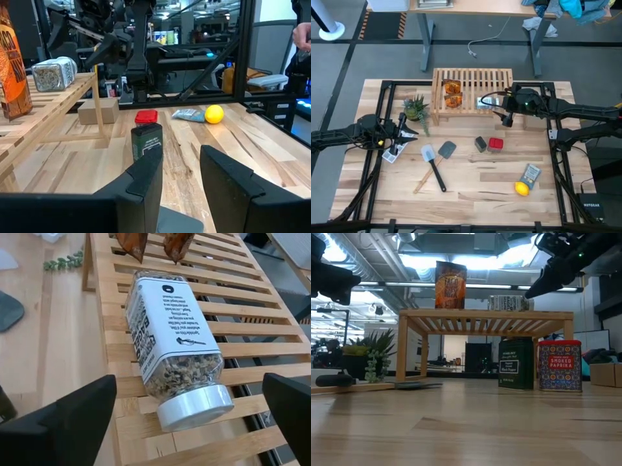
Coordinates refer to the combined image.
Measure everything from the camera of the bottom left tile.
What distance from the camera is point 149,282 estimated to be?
0.476ft

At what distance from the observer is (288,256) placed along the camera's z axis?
909 mm

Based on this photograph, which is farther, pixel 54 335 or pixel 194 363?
pixel 54 335

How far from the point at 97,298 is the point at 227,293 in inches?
5.71

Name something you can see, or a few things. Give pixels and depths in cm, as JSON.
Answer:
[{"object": "bottle", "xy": [173, 361], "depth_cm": 11.7}]

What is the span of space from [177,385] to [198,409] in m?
0.017

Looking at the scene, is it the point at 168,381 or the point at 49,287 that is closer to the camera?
the point at 168,381

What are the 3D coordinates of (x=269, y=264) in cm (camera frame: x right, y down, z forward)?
(145.8, -109.2, 260.8)

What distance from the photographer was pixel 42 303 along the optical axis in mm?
357

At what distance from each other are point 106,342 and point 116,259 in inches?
3.95

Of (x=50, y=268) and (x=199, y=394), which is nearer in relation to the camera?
(x=199, y=394)

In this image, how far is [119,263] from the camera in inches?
8.23

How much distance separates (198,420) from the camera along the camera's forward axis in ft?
0.396

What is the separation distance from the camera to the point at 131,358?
15.2cm

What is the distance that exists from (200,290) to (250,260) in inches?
6.11

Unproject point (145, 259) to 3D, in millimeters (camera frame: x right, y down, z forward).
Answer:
(-10, -96, 228)

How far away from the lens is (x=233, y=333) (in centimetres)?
20.8

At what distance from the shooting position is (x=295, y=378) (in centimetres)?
20.8
